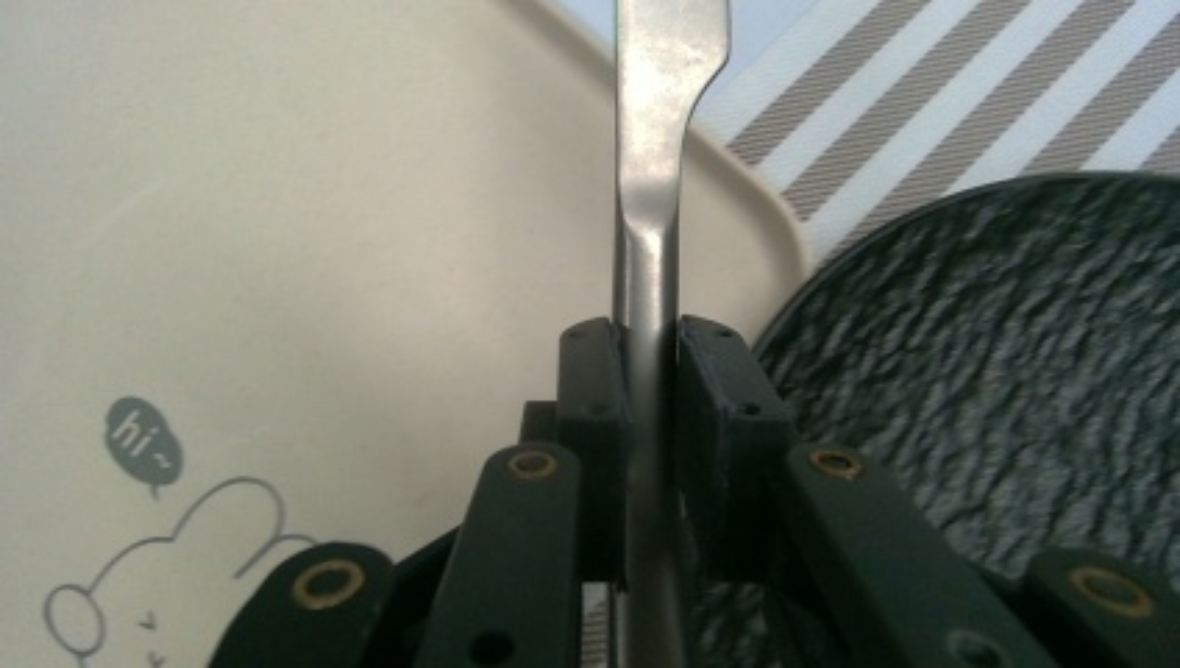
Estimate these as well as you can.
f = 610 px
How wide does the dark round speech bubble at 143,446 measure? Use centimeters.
I'd estimate 1.8 centimeters.
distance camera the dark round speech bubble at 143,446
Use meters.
Roughly 0.180 meters from the viewpoint.
